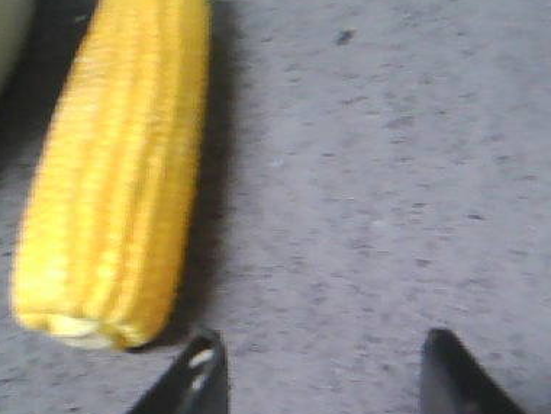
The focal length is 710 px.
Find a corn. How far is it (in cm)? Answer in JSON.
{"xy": [97, 260], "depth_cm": 21.6}
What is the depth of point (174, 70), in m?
0.255
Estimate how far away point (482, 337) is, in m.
0.237
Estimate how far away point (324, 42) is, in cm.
30.1
